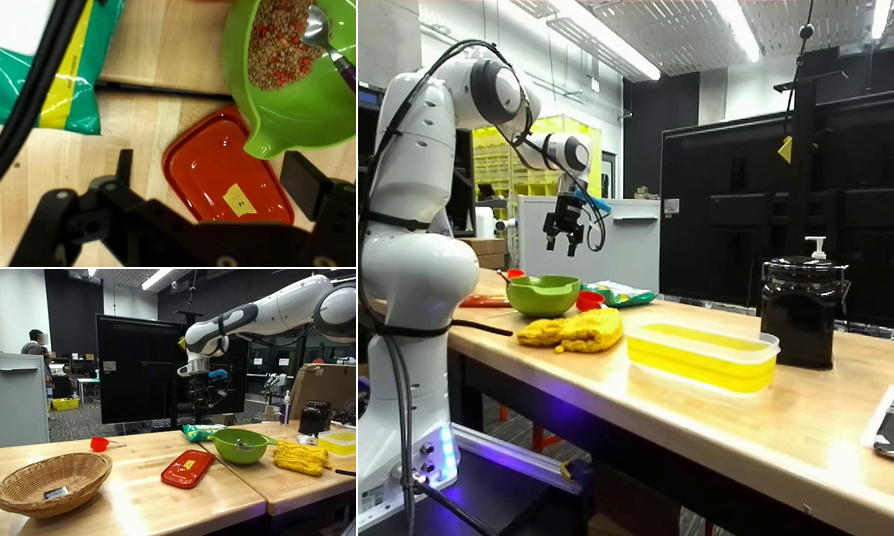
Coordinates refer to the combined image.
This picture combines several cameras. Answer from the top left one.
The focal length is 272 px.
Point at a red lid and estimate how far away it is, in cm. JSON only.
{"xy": [215, 163], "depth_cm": 33.2}
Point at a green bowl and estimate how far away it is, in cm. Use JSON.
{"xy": [311, 115], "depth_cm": 30.3}
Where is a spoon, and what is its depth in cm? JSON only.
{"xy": [354, 78], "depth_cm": 26.6}
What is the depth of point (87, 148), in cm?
29.4
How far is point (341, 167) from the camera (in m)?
0.407
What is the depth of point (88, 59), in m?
0.214
